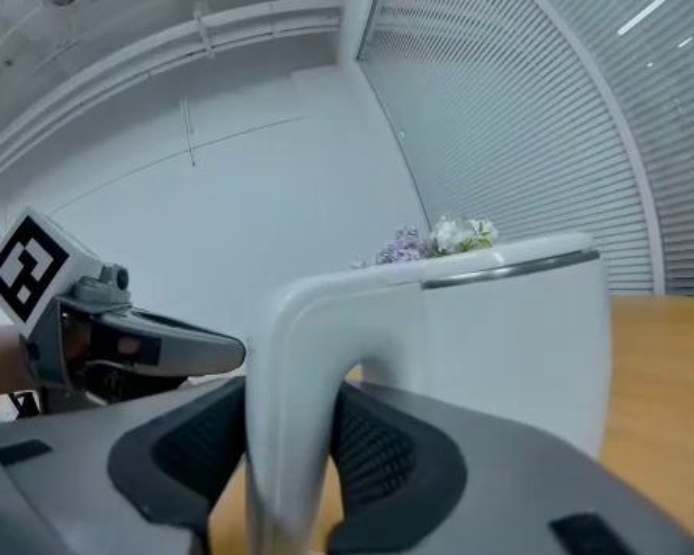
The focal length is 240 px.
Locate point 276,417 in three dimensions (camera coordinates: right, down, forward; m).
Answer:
(-0.023, 0.050, 0.076)

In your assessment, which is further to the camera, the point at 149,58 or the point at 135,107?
the point at 135,107

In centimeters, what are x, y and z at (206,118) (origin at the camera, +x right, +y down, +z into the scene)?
(-104.9, -124.4, 137.2)

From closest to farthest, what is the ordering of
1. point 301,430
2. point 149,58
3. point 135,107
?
point 301,430
point 149,58
point 135,107

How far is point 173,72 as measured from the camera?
1258 mm

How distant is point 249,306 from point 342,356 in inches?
60.65

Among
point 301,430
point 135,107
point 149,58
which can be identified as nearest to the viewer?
point 301,430

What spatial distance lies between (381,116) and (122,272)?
174.4cm

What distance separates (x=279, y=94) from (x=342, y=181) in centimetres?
90.9

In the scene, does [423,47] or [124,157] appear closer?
[423,47]

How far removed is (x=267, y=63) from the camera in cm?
148.1

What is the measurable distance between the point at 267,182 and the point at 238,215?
310mm

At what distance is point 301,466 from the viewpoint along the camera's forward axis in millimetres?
81

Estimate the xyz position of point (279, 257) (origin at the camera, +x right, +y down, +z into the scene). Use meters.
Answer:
(-0.445, -0.128, 1.521)

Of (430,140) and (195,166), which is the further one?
(195,166)

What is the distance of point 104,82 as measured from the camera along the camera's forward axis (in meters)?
0.777

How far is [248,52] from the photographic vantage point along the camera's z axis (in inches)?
56.40

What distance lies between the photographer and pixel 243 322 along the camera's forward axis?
1470 mm

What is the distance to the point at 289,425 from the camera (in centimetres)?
7.7

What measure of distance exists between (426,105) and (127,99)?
242.2 cm

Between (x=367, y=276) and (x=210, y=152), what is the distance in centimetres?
187.0

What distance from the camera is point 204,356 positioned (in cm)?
14.5

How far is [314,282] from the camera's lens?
3.35 inches
